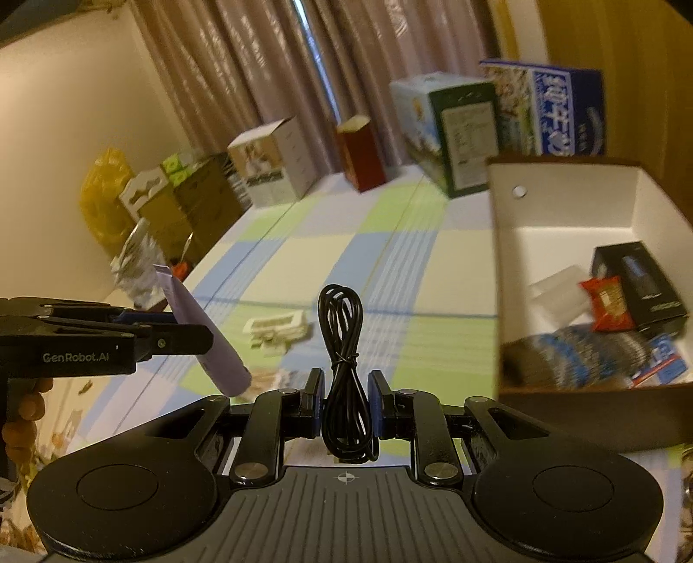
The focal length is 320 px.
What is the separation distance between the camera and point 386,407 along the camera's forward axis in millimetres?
95

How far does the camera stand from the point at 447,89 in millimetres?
411

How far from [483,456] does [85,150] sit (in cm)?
201.9

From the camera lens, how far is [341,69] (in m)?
1.207

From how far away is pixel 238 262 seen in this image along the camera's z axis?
0.613 metres

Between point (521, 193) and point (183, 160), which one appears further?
point (183, 160)

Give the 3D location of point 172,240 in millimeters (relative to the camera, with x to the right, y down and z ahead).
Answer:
(-740, -257, 1241)

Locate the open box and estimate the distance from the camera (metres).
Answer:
[563,208], 0.373 metres

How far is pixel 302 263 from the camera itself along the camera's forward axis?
21.09 inches

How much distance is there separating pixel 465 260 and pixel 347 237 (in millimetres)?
214

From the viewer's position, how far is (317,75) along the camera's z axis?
1243mm

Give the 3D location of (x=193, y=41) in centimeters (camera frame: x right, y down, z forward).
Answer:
(-84.0, -144.0, 123.1)

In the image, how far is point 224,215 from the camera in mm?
1428

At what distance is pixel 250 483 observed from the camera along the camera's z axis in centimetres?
5.4

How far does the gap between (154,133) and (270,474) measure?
7.220 ft

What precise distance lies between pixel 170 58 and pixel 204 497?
223.1cm

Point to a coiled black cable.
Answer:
[344,347]

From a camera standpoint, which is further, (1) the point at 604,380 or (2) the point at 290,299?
(2) the point at 290,299

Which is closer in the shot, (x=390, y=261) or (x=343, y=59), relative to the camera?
(x=390, y=261)
